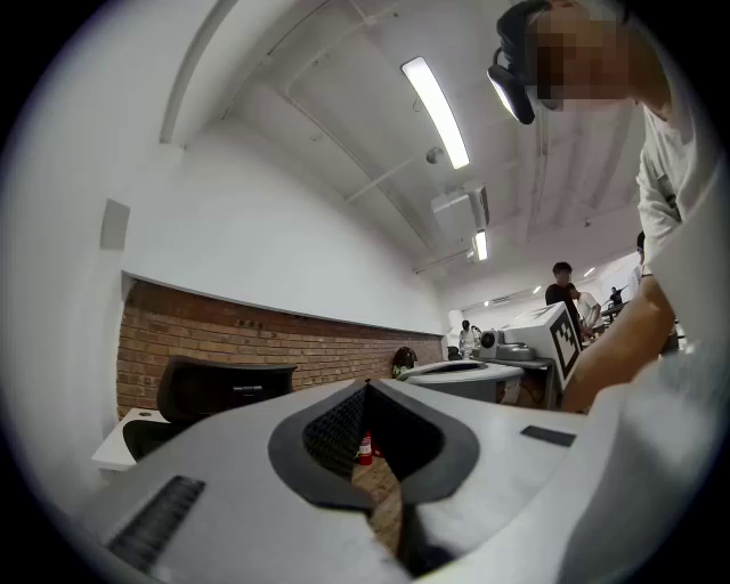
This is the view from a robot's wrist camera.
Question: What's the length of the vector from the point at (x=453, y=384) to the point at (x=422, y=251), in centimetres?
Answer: 391.1 centimetres

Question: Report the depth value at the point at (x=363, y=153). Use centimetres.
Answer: 187.4 centimetres

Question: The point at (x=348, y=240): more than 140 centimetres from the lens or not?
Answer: yep

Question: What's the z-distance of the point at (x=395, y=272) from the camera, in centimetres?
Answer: 299.6 centimetres

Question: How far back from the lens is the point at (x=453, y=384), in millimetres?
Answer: 104 millimetres

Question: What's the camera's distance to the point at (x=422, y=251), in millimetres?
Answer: 3698 millimetres

